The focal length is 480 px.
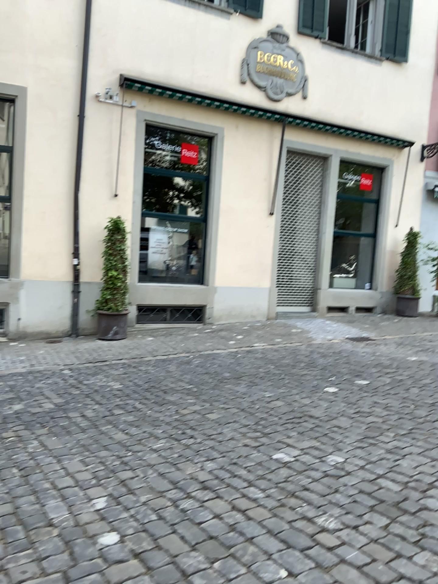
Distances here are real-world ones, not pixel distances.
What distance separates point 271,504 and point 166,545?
0.66 m

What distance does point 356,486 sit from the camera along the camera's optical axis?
291cm

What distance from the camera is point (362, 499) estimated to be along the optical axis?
2738mm

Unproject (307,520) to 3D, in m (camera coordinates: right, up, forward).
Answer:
(0.46, -1.21, 2.53)

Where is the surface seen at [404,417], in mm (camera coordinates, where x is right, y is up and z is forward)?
(1596, -1104, 4191)

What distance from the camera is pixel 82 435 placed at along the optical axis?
12.7 feet

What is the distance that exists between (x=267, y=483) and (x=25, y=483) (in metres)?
1.51

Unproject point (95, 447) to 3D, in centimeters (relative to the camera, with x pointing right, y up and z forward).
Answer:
(-93, -118, 362)

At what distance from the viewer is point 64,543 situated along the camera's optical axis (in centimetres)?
237

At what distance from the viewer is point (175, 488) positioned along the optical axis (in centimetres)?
292

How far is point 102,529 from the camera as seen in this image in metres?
2.48

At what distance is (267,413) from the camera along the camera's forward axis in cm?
437

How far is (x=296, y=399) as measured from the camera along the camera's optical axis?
4.77 m

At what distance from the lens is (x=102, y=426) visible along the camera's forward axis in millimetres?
4082
